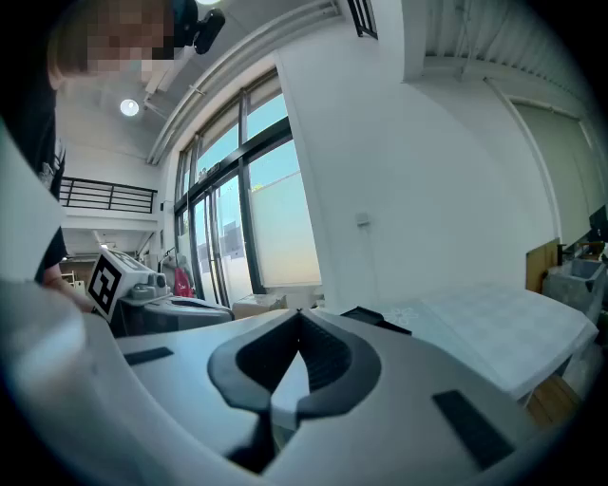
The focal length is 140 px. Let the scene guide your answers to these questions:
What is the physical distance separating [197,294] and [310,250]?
2.377 metres

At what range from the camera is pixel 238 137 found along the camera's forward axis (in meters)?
1.793

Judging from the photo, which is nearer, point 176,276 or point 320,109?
point 320,109

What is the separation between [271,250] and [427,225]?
1.477 meters

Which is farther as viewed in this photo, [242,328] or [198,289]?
[198,289]

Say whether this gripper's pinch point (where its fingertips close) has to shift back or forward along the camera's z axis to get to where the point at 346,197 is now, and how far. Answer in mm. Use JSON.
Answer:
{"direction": "forward", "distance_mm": 861}

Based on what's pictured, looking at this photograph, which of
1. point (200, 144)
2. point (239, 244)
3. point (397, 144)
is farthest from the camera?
point (200, 144)

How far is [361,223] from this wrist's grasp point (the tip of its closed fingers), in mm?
922

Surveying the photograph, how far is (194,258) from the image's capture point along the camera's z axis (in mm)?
2309

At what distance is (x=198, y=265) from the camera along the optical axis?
2311 millimetres

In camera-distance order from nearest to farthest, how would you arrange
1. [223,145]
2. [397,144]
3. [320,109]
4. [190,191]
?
[397,144]
[320,109]
[223,145]
[190,191]

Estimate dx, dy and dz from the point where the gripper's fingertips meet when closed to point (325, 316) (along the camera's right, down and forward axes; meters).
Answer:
(0.022, 0.000, -0.013)

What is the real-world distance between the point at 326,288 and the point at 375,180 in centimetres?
83.4

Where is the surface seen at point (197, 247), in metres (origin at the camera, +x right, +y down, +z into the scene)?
(-1.987, 0.116, 2.314)

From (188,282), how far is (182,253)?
0.866m

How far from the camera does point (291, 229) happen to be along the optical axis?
1517 millimetres

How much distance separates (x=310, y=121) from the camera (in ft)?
3.504

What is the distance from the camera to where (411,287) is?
0.779 m

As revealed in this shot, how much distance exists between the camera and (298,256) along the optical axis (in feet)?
4.873

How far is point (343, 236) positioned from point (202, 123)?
13.278 ft

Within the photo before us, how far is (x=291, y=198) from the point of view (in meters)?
1.514

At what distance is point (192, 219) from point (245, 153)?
1719mm

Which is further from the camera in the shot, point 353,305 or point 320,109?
point 320,109

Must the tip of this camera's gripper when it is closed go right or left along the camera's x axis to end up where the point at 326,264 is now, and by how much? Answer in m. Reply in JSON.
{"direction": "right", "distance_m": 0.167}

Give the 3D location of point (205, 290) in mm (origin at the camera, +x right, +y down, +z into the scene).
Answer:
(-1773, 903, 2223)

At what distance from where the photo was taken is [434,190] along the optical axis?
2.343ft

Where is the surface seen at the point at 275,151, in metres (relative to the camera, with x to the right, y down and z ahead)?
(-0.368, -1.145, 1.639)
